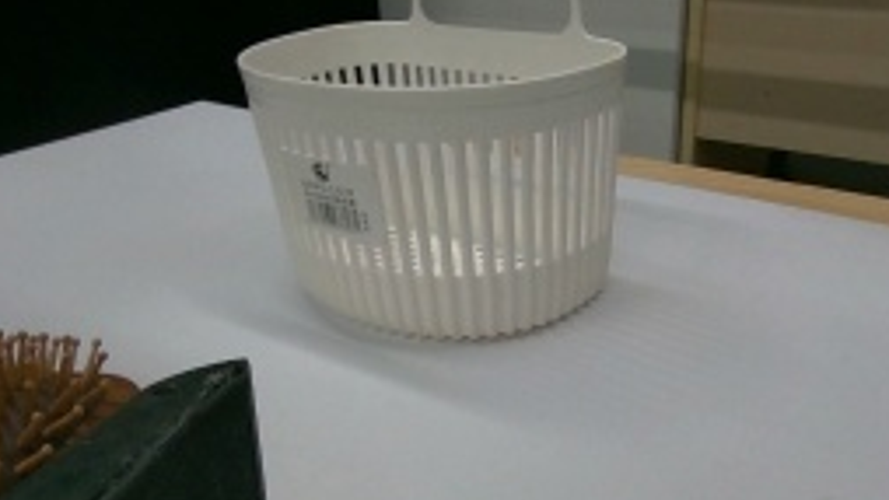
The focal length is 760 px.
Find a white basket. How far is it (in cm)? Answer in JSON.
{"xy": [439, 124], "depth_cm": 25.2}
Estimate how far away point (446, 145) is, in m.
0.26
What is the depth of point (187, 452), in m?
0.08
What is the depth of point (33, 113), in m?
1.29
